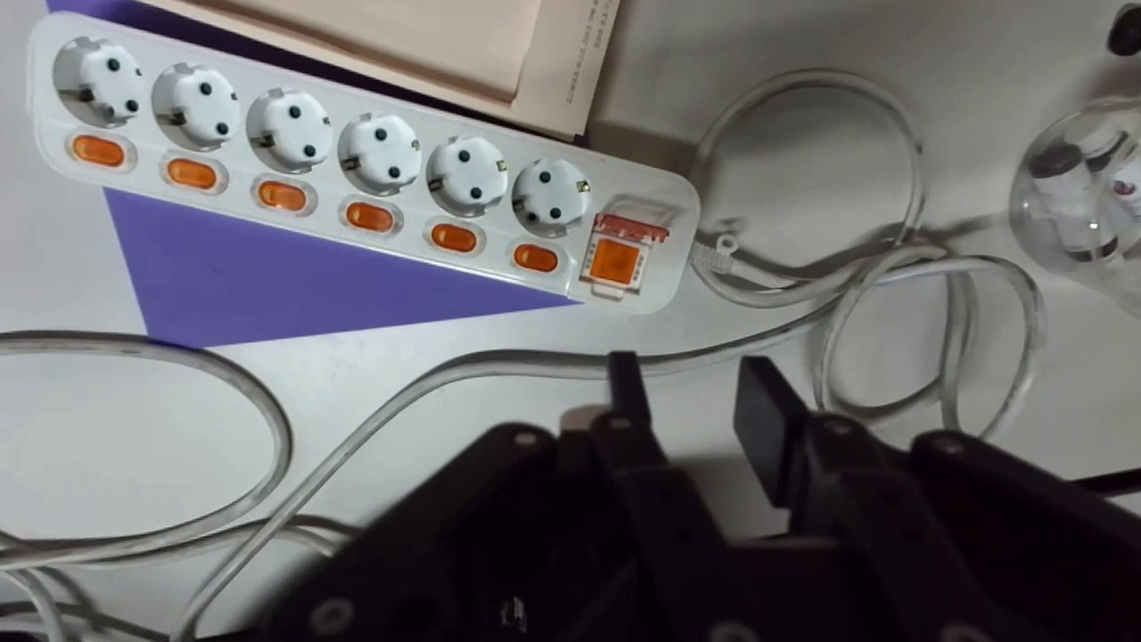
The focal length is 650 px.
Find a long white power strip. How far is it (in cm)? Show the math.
Position in the image: (328, 207)
Endpoints: (335, 241), (374, 95)
Size in the image = √((374 − 335)² + (241 − 95)²) = 151 px
Physical size ≈ 7.3 cm
Distance = focal length × physical size / size in the image = 650 × 7.3 / 151 = 31.4 cm
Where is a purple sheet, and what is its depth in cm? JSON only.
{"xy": [267, 268], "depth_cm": 36.3}
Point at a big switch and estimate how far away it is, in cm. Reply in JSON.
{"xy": [614, 261], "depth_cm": 33.4}
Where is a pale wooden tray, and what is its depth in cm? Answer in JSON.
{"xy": [570, 71], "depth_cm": 31.5}
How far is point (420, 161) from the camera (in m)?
0.313
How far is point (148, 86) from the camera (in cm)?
29.7
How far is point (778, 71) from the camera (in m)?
0.351
